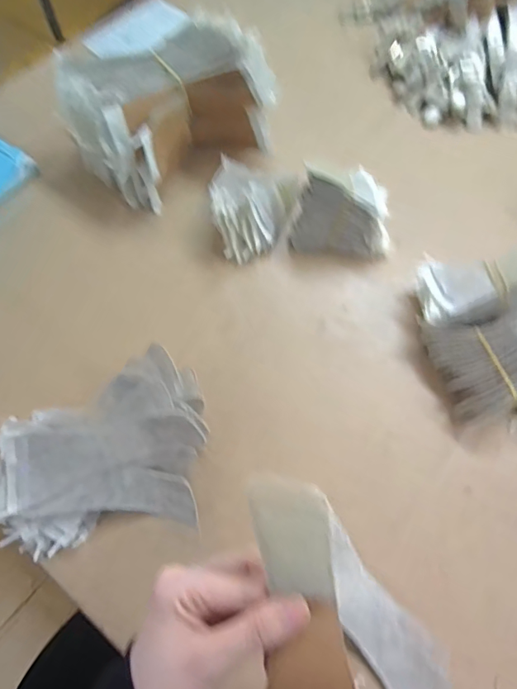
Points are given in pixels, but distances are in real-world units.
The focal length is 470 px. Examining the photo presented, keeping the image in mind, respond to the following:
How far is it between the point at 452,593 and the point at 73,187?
58.5cm

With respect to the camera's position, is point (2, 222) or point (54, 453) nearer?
point (54, 453)

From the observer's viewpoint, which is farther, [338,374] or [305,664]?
[338,374]

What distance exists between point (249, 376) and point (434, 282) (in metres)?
0.20

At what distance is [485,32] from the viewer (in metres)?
0.60

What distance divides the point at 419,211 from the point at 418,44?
0.839ft

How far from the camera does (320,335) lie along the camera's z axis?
48.5cm

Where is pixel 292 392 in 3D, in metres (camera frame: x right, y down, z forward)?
(0.034, 0.047, 0.461)

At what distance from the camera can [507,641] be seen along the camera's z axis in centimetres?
37.0

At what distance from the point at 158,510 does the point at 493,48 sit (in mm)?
679

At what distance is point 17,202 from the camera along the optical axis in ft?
1.83

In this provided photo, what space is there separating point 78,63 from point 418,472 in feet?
1.82

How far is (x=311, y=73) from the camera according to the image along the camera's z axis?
0.66 metres

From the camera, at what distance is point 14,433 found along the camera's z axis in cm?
38.2

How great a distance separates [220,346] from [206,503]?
0.510 ft

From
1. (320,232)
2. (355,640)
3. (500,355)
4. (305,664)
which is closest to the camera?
(305,664)

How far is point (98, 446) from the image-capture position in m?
0.38

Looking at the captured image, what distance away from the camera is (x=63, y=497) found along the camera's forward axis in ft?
1.27

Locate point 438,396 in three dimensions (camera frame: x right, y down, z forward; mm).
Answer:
(173, 50, 450)

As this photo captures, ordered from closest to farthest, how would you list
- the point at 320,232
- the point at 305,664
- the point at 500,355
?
the point at 305,664
the point at 500,355
the point at 320,232

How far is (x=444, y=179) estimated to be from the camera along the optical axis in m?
0.57

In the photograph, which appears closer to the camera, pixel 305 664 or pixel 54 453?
pixel 305 664

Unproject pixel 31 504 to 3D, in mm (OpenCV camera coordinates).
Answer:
(-186, 131, 384)
